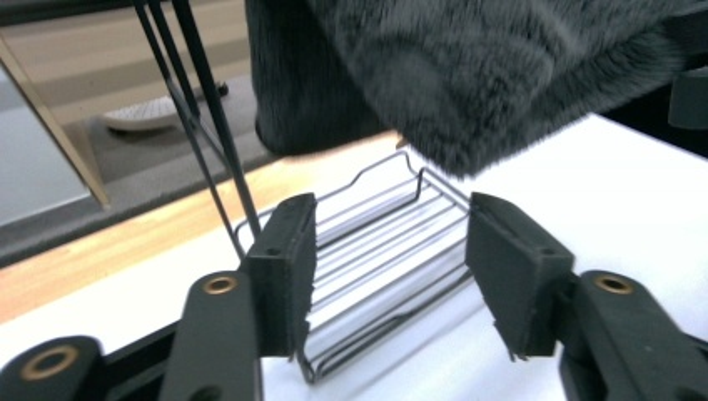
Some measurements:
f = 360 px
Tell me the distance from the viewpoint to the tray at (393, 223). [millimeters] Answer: 376
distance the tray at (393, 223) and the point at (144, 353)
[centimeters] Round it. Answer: 32
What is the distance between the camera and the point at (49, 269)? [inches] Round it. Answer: 14
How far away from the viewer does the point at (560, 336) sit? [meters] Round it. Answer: 0.07
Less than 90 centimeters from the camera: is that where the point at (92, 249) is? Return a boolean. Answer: True
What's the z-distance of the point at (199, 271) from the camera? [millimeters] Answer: 337
